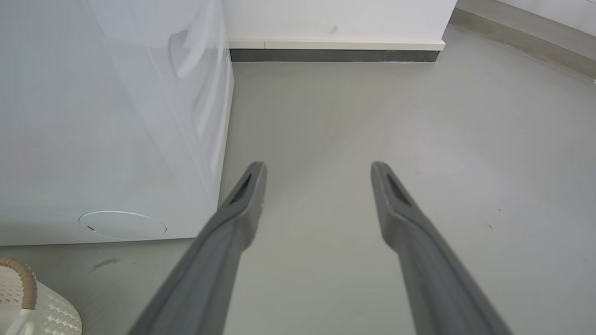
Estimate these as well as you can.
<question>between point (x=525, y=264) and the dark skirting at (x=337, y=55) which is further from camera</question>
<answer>the dark skirting at (x=337, y=55)</answer>
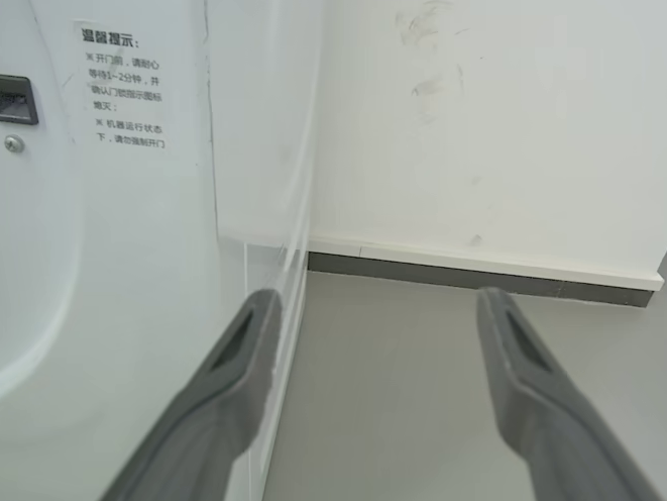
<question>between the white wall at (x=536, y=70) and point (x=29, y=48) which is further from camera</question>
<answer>the white wall at (x=536, y=70)</answer>
